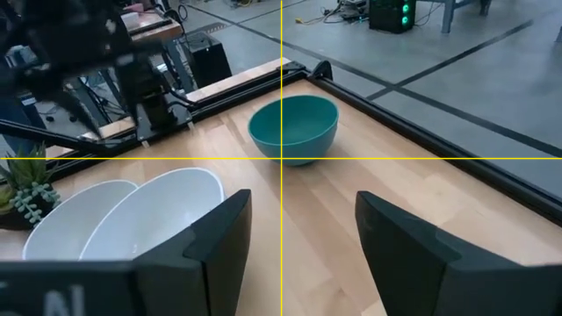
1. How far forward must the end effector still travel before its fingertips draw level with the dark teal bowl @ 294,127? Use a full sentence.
The approach-axis offset between the TCP and the dark teal bowl @ 294,127 is 42.8 centimeters.
